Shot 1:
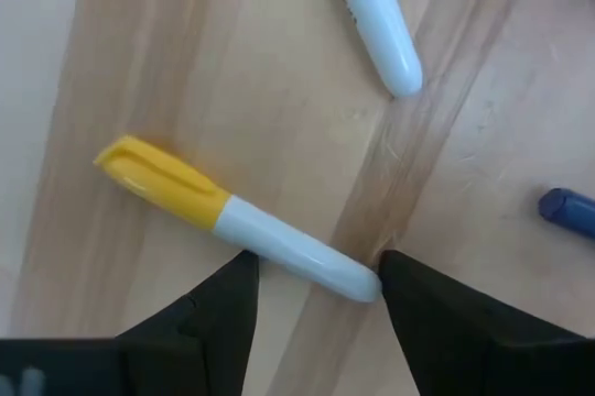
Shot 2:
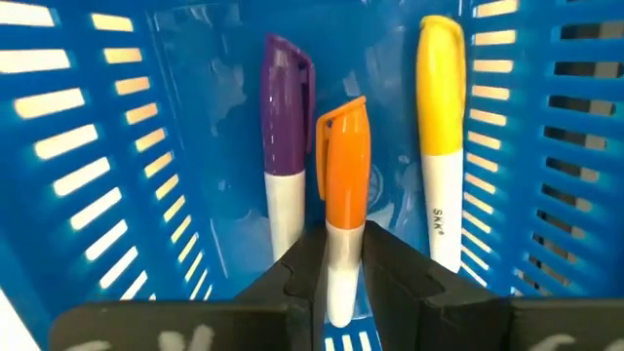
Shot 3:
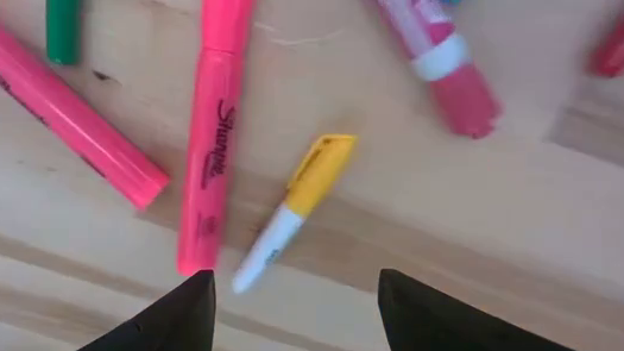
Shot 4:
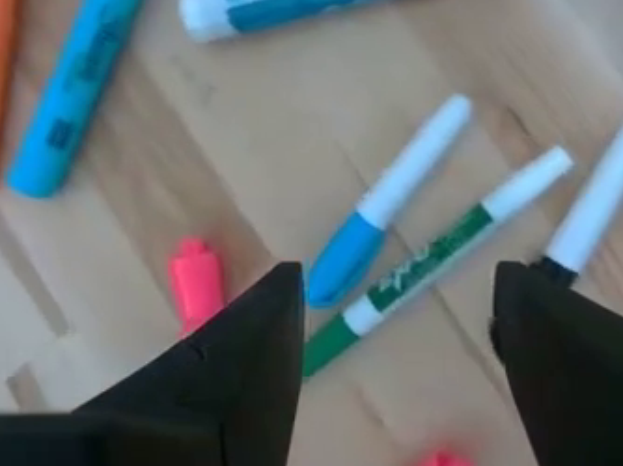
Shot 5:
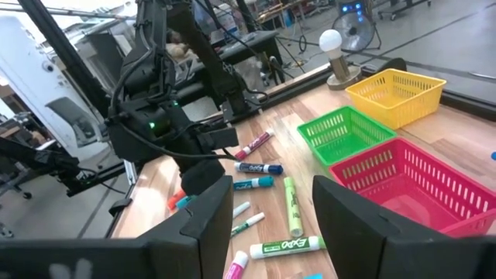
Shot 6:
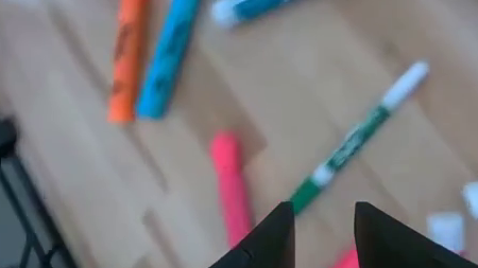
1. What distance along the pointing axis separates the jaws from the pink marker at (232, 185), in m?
0.112 m.
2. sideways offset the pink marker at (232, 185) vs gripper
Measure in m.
0.050 m left, roughly.
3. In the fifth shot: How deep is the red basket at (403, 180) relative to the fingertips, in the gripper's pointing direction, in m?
Close to 0.220 m.
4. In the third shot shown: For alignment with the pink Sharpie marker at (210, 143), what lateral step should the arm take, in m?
Something like 0.030 m left.
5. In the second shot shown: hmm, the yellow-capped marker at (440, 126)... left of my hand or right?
Right, no doubt.
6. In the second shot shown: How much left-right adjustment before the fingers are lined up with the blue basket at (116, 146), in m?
Roughly 0.054 m left for the blue basket at (116, 146).
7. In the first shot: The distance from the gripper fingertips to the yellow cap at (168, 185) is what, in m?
roughly 0.051 m
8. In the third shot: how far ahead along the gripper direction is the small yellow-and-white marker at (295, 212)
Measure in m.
Estimated 0.054 m.
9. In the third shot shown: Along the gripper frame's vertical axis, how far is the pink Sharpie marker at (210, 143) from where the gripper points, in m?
Target offset 0.030 m up.
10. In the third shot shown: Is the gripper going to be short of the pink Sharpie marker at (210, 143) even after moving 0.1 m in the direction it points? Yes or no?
No.
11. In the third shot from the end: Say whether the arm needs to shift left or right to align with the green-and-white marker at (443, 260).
Right for the green-and-white marker at (443, 260).
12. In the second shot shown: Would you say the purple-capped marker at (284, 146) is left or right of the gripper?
Left, no doubt.
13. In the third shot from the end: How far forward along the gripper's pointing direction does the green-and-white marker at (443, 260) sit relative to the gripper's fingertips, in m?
0.079 m or so.
